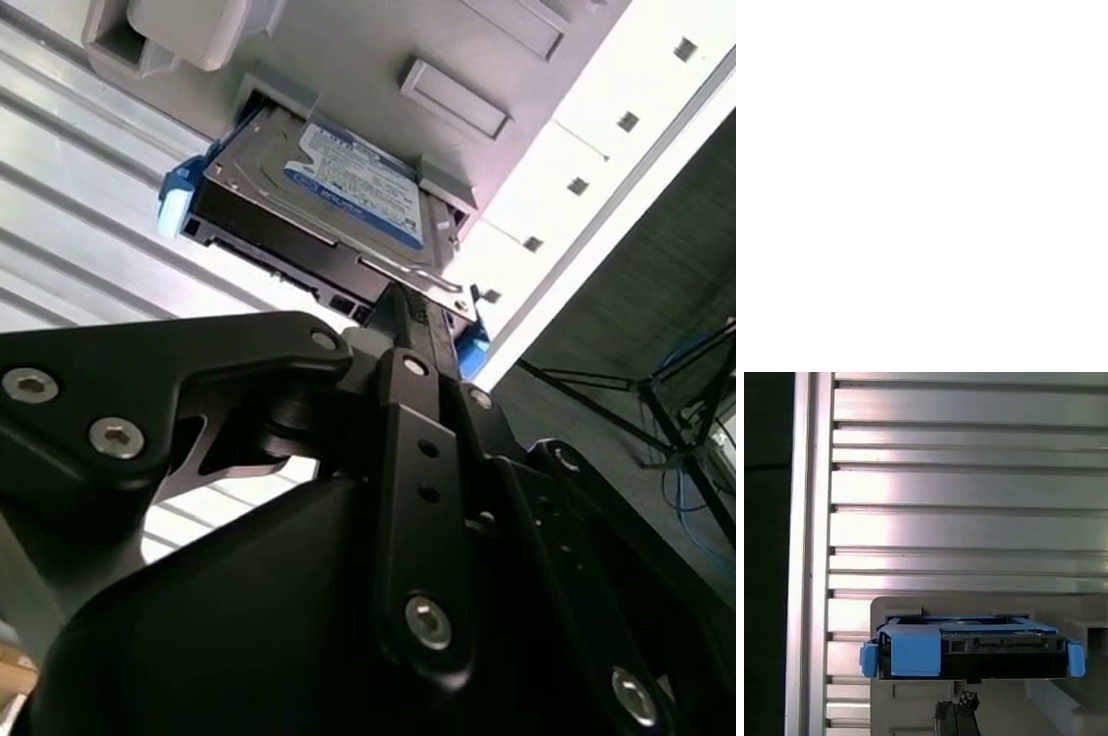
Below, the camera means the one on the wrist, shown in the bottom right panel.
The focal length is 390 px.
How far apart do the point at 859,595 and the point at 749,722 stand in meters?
1.008

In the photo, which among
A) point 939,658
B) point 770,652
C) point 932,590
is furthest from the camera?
point 770,652

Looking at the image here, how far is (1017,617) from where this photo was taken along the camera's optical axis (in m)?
0.311

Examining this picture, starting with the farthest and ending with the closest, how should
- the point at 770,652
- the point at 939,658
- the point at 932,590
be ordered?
the point at 770,652 → the point at 932,590 → the point at 939,658

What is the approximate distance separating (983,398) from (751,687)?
1102 mm

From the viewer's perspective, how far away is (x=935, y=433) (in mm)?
370

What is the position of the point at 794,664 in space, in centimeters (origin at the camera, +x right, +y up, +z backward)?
(-12.1, -10.2, -35.5)

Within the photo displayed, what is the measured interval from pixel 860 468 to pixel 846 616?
14.0 centimetres

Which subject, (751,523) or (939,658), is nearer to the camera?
(939,658)

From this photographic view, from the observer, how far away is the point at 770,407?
120.1 centimetres

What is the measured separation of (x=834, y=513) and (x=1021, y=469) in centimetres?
18.0

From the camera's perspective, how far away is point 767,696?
113.5 cm

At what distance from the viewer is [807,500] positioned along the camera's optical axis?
0.368m

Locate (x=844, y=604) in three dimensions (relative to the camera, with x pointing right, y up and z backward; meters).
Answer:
(-0.075, -0.046, -0.360)

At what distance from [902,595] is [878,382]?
20.5cm

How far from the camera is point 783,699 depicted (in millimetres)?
1134

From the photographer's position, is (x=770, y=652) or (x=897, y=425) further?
(x=770, y=652)

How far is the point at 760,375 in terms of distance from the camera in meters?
1.211

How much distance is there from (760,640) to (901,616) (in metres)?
0.980

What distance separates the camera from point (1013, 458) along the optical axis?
0.368 metres

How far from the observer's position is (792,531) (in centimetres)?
36.3

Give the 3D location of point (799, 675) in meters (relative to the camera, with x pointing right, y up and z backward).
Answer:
(-0.116, -0.112, -0.354)
